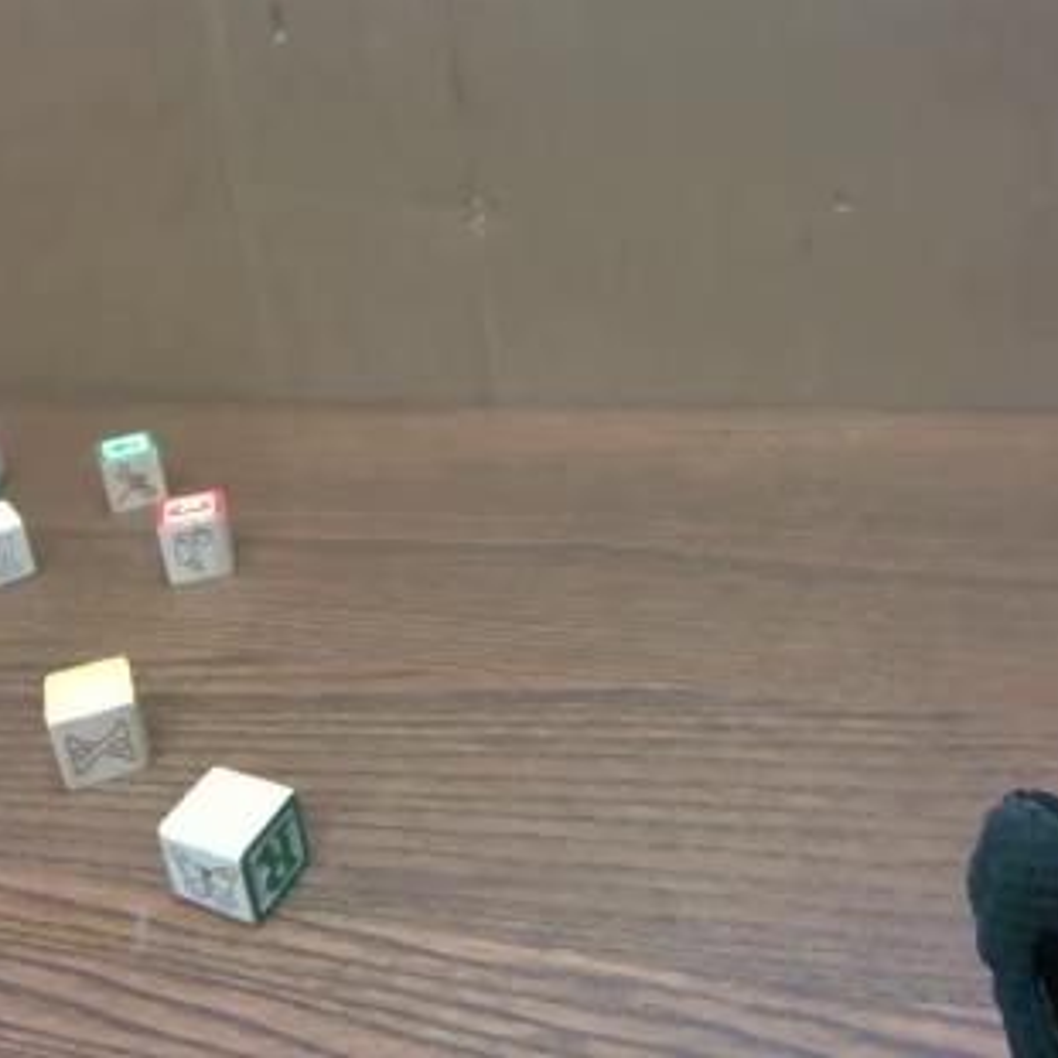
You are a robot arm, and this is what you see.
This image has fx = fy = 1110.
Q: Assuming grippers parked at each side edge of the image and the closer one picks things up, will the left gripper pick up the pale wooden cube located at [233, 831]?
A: Yes
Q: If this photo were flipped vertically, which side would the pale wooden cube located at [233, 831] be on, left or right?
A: Left
